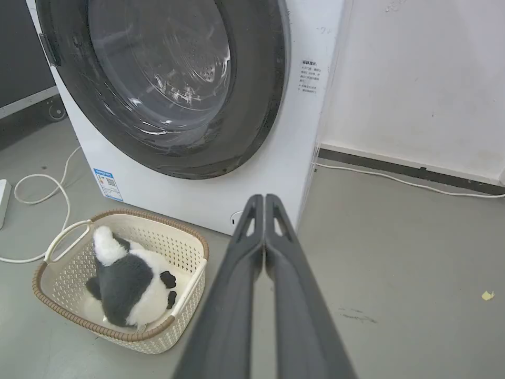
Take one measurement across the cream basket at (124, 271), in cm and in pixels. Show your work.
True size ≈ 25.4 cm
Endpoints: (94, 333), (154, 214)
Size in the image = sqrt((154 - 94)^2 + (333 - 214)^2) = 133 px
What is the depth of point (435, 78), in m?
0.796
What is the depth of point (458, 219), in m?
0.841
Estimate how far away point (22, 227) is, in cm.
74.5
